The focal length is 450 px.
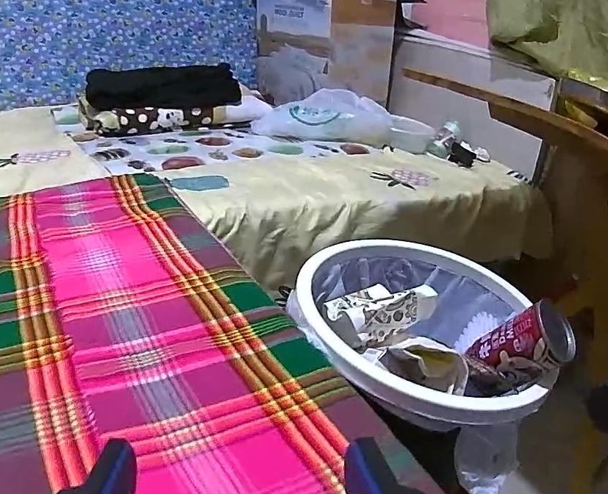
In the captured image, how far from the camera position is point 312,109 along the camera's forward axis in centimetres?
121.1

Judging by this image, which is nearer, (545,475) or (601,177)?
(601,177)

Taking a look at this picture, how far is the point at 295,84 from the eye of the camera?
1.459 meters

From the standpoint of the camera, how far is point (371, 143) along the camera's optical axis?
125.1cm

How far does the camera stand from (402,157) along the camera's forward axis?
1.196 m

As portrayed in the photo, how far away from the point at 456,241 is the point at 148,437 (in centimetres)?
87.8

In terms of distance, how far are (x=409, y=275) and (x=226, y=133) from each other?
0.839 meters

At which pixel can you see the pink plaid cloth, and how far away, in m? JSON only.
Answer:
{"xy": [23, 412], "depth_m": 0.209}

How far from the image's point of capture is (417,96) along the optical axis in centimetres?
147.7

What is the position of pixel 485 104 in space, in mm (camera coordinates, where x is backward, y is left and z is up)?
(-1283, -567, 458)

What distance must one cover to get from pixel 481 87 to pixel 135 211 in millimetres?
1167

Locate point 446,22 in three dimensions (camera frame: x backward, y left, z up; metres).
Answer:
(-1.356, -0.499, 0.776)

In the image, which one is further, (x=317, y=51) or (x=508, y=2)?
(x=317, y=51)

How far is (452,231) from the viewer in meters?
0.962

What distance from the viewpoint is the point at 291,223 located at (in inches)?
29.84

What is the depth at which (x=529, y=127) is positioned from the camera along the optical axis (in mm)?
725

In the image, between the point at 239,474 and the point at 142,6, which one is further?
the point at 142,6

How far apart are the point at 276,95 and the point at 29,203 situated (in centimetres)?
123.6
